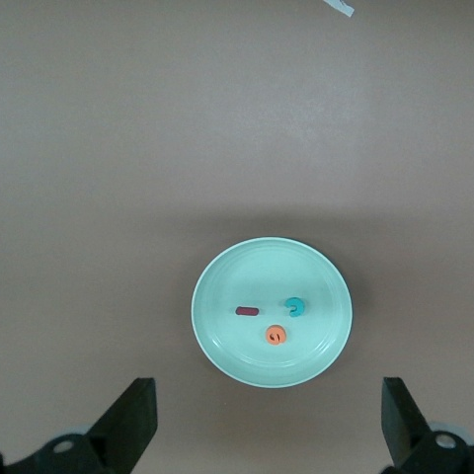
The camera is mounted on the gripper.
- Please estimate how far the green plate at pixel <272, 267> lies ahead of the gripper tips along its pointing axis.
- 12.4 in
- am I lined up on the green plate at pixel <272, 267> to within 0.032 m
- yes
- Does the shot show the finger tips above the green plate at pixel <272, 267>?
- no
